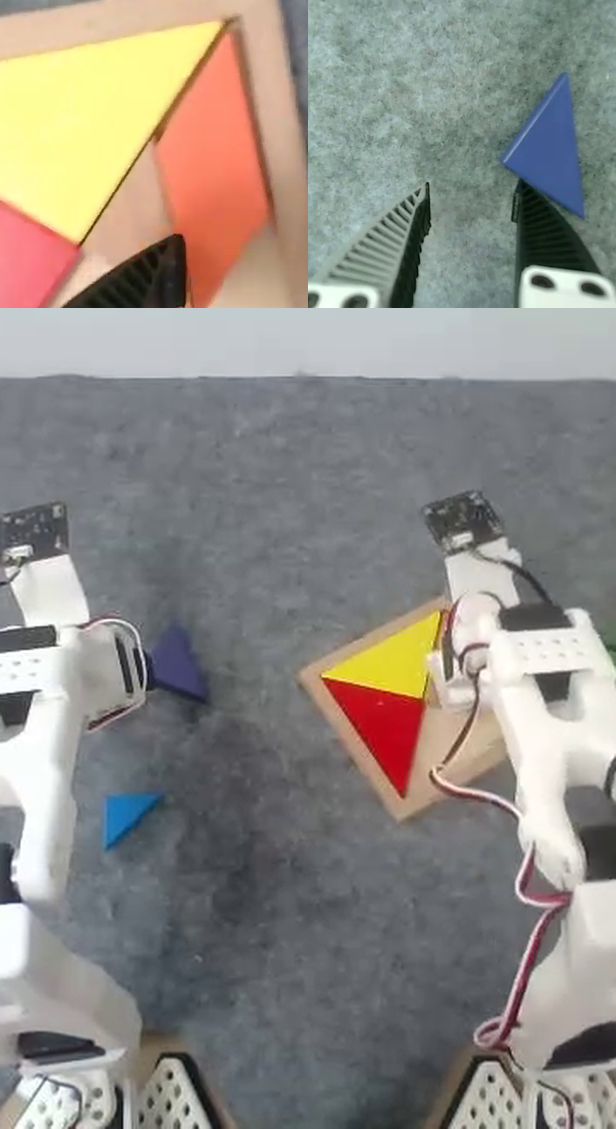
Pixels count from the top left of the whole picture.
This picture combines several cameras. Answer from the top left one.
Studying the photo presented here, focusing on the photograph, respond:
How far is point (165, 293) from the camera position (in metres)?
0.112

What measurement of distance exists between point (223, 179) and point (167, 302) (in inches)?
1.35

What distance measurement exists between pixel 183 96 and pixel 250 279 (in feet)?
0.184

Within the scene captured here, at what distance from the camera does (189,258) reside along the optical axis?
0.409 feet

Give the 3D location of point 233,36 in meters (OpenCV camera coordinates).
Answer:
(0.021, -0.030, 0.122)

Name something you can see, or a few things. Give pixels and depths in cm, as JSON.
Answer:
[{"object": "orange parallelogram", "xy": [213, 186], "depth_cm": 12.3}, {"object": "yellow triangle", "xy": [49, 122], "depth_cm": 12.5}]

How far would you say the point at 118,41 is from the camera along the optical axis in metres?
0.122

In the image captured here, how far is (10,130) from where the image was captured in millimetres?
125

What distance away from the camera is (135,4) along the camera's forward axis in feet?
0.401

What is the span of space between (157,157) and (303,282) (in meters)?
0.055

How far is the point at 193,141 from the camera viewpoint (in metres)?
0.122

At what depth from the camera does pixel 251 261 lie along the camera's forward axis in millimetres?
133

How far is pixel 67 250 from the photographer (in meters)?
0.126

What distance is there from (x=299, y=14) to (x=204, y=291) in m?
0.080

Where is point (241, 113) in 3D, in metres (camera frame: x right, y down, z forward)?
(0.023, -0.011, 0.122)
